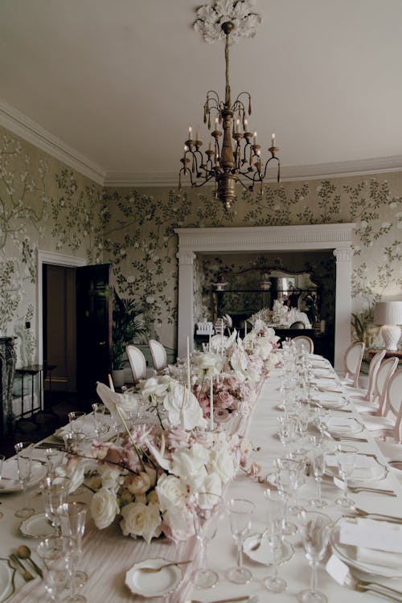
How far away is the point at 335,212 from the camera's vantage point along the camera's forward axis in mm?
5594

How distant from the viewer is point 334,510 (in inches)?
49.7

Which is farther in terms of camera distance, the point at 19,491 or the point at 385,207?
the point at 385,207

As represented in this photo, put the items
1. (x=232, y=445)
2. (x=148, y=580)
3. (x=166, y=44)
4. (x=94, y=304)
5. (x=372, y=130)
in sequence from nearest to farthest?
(x=148, y=580)
(x=232, y=445)
(x=166, y=44)
(x=372, y=130)
(x=94, y=304)

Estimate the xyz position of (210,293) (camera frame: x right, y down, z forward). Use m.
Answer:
(0.15, -0.14, 6.74)

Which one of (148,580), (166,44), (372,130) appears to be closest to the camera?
(148,580)

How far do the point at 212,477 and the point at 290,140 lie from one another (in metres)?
4.47

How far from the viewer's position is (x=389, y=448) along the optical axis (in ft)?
7.43

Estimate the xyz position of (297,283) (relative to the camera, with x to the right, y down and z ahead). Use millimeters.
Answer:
(1519, -284, 6422)

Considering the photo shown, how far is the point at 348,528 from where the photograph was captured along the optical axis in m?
1.11

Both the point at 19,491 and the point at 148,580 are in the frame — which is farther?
the point at 19,491

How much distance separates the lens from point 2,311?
4.04 m

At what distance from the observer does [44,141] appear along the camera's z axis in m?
4.60

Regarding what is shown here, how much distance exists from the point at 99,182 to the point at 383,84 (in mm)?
3938

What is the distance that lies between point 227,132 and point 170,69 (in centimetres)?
116

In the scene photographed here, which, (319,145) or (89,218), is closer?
(319,145)

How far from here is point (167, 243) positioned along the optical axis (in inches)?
238

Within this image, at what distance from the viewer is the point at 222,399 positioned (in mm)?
1912

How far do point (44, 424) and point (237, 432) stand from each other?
2.99 meters

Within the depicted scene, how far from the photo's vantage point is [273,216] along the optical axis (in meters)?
5.79

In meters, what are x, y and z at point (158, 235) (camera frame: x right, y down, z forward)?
(-0.62, -0.97, 6.05)

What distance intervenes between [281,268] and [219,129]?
2668mm

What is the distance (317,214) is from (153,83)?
3041 millimetres
